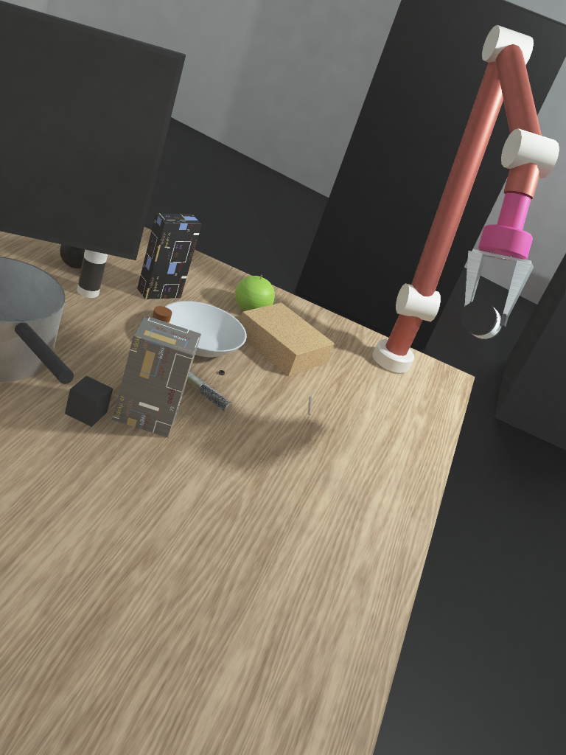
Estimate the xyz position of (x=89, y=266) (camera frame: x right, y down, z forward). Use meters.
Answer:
(-0.364, -0.209, 1.565)

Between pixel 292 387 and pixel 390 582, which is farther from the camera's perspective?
pixel 292 387

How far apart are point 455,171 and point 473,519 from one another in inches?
51.64

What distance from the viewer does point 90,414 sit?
1.286m

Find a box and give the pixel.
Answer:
(285, 338)

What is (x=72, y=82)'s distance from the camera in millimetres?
1331

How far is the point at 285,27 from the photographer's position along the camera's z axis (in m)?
4.268

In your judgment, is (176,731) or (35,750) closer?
(35,750)

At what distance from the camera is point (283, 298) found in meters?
1.852

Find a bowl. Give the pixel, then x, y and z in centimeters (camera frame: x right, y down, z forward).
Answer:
(210,326), at (-14.2, -9.9, 163.1)

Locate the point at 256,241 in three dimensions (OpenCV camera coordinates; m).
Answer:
(-0.121, -0.612, 3.743)

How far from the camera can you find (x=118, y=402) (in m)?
1.306

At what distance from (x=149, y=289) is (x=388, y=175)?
1.709 meters

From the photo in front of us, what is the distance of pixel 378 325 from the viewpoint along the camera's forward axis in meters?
3.403

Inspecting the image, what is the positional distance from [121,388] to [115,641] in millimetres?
424

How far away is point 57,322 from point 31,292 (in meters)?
0.125

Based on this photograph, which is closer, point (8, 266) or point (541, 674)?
point (8, 266)

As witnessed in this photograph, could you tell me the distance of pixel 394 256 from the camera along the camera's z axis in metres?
3.250

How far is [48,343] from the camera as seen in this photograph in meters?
1.343
